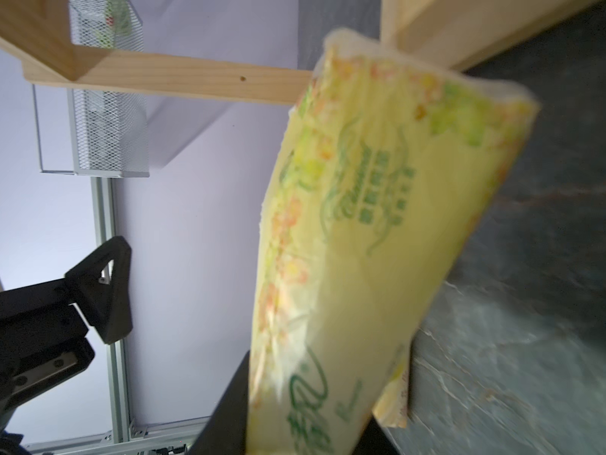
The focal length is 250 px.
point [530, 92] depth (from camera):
10.6 centimeters
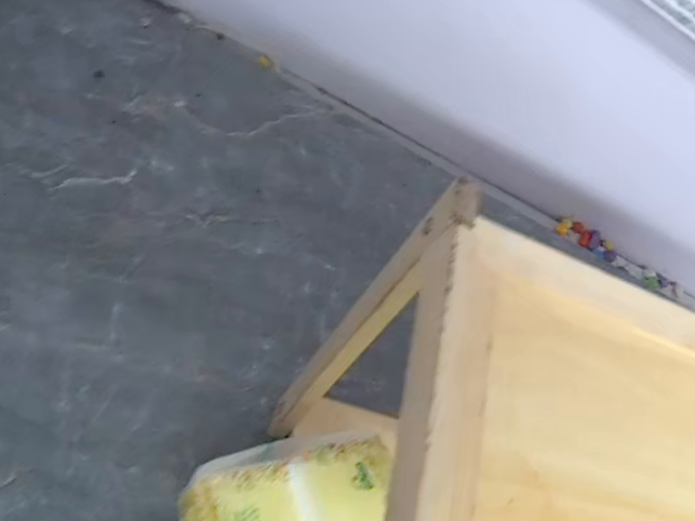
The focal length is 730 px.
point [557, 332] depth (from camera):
25.6 centimeters
